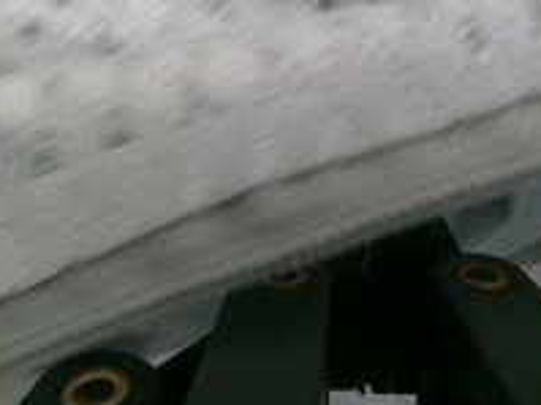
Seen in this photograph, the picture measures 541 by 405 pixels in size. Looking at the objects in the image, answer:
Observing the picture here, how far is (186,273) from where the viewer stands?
0.247 ft

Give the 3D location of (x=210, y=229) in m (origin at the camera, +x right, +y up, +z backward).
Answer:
(-0.007, -0.003, -0.074)

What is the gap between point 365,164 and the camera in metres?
0.074

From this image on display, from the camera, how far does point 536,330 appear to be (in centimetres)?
6.5

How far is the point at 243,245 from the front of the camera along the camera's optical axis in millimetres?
76

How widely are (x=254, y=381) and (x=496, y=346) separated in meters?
0.026

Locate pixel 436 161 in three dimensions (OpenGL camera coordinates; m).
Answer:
(0.021, 0.005, -0.074)

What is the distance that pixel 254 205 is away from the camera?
0.074 m

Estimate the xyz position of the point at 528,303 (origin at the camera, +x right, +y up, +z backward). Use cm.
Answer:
(3.1, -1.2, -7.0)

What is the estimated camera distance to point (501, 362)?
2.42 inches

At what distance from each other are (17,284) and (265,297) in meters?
0.030

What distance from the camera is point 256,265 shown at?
0.252 ft

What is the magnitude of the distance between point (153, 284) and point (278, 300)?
0.016m

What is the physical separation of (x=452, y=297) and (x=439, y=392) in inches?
0.61

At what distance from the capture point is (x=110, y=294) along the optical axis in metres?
0.075

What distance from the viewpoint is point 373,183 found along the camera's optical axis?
7.5 centimetres
